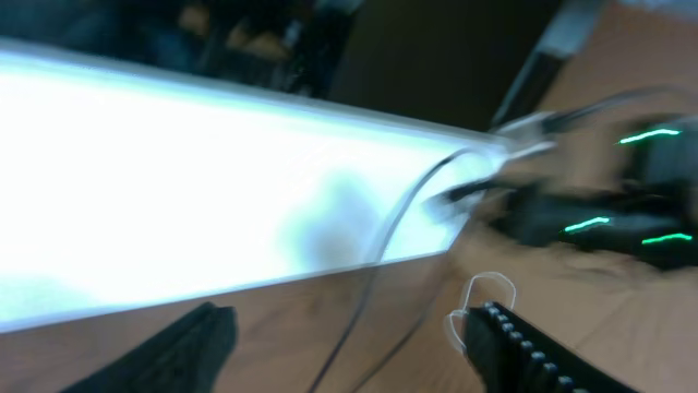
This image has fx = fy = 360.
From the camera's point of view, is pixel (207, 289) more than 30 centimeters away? yep
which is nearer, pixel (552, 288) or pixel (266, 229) pixel (266, 229)
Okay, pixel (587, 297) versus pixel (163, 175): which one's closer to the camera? pixel (163, 175)
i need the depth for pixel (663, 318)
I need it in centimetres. about 73.1 centimeters
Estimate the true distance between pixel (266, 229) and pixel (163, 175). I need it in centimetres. about 21.7 centimeters
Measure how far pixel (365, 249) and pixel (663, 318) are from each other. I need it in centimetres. about 64.4 centimeters
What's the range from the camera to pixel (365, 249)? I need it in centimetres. about 88.0 centimeters
